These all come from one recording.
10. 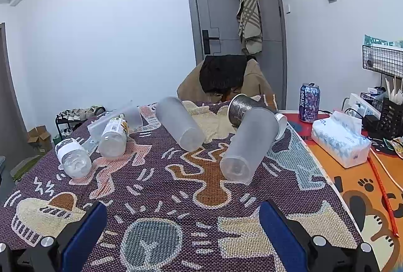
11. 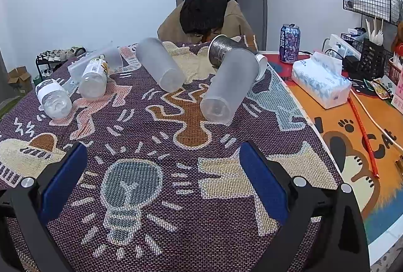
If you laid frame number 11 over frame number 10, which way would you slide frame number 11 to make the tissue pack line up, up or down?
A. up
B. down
B
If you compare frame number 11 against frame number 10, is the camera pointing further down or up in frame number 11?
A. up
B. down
B
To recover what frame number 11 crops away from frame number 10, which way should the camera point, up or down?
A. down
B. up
B
